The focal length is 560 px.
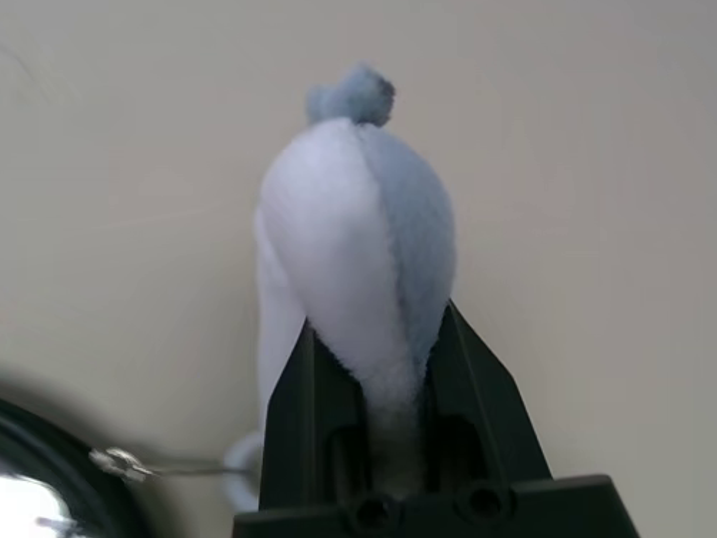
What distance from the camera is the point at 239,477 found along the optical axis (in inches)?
6.25

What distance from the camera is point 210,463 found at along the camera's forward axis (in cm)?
15.7

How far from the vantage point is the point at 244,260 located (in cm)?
17.4

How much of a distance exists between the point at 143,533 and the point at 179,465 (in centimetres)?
1.8

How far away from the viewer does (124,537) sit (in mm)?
142

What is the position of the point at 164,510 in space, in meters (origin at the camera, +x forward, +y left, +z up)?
(0.152, 0.052, -0.065)

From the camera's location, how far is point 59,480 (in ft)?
0.461

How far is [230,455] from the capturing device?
0.523ft

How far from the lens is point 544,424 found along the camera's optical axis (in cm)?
18.8

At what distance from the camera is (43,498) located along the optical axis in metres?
0.140

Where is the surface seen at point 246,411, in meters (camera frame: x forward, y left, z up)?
(0.164, 0.032, -0.041)

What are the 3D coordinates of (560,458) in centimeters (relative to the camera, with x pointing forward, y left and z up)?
(18.8, -6.8, -6.4)

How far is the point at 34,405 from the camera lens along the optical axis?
0.484 ft
